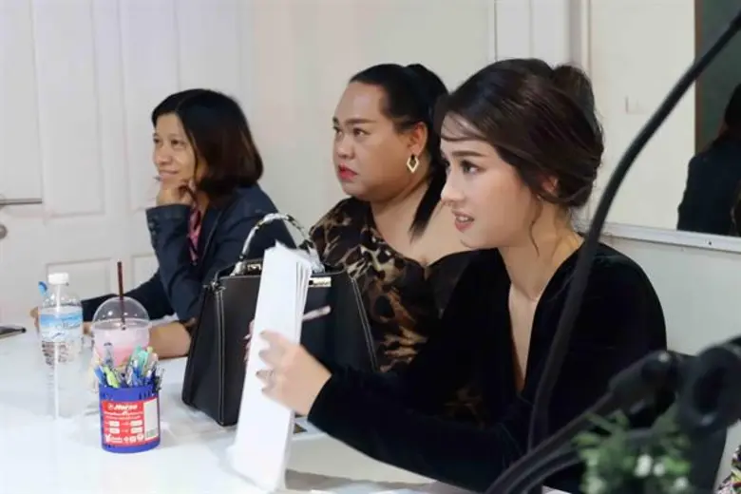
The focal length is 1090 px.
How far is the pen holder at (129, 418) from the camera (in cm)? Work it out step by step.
Edge pixels: (129, 387), (129, 453)
True span ~ 9.3 cm
Span in pixels = 453 - 387 = 66 px
Distance from the camera = focal length * true span / span in pixels = 1090 * 9.3 / 66 = 153.6 cm
